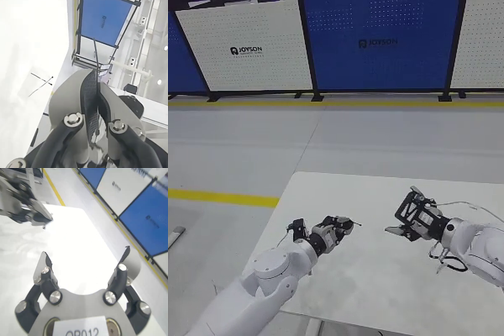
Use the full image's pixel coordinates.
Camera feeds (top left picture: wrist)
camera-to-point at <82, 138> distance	9.1 centimeters.
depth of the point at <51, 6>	44.0 centimeters.
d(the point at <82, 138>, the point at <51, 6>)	43.7 centimeters.
